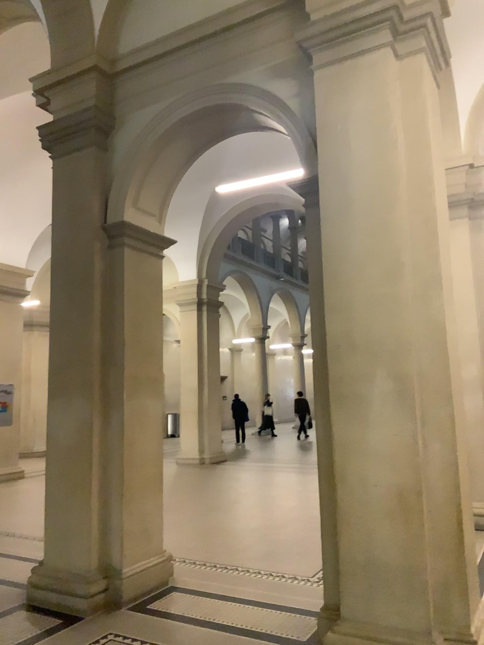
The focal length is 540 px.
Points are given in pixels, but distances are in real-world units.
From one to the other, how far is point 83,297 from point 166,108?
1797 mm

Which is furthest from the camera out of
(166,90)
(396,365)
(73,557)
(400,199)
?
(166,90)

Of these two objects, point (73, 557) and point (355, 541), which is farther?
point (73, 557)

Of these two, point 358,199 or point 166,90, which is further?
point 166,90

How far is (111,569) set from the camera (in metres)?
4.33

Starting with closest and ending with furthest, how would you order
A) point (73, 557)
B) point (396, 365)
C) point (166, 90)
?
point (396, 365), point (73, 557), point (166, 90)

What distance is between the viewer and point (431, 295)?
3.42 meters

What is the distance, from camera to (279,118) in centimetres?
415

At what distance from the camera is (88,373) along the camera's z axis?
4.67m

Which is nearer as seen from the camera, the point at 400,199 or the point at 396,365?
the point at 396,365

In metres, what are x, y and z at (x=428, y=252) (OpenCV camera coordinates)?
(1.22, -0.41, 3.50)

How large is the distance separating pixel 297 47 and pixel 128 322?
2.64 metres

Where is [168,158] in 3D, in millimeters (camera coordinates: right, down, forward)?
(-662, -1442, 4949)

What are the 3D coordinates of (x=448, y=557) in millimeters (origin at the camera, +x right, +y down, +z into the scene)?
(1229, 1428, 3184)

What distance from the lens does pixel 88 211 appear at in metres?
4.85

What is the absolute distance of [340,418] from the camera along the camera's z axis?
11.6ft

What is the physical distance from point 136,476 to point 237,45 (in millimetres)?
3700

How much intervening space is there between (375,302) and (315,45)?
74.6 inches

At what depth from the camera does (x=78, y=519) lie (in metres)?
4.45

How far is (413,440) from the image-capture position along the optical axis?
3.20 meters

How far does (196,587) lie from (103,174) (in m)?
3.68

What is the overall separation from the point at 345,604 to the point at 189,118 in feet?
12.7

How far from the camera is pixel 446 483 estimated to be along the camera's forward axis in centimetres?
324
